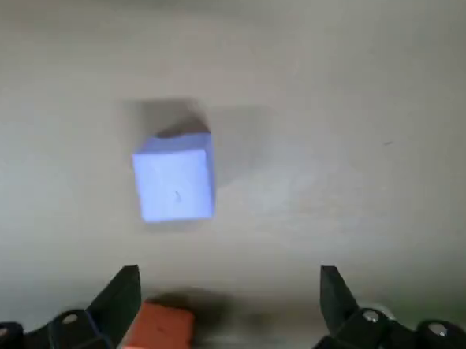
<question>Sideways and up-down adjustment to point the claw at the purple block at pixel (173, 167)?
1: 49 mm to the left and 41 mm down
2: 49 mm to the left and 41 mm up
3: 49 mm to the right and 41 mm up
4: 49 mm to the right and 41 mm down</question>
<answer>2</answer>
<question>What left-right and up-down translation of the end effector aligns it with the orange block at pixel (162, 327), leaving depth alone?
1: 86 mm to the left and 144 mm down
2: 86 mm to the left and 144 mm up
3: 86 mm to the right and 144 mm up
4: 86 mm to the right and 144 mm down</question>
<answer>1</answer>
<question>What's the along-axis gap between the gripper tips and the purple block at pixel (173, 167)?
1: 285 mm
2: 153 mm
3: 82 mm</question>
<answer>3</answer>
<question>Would the hand remain short of the orange block at pixel (162, 327) following a 200 mm forward move along its axis?
1: No
2: Yes</question>
<answer>1</answer>
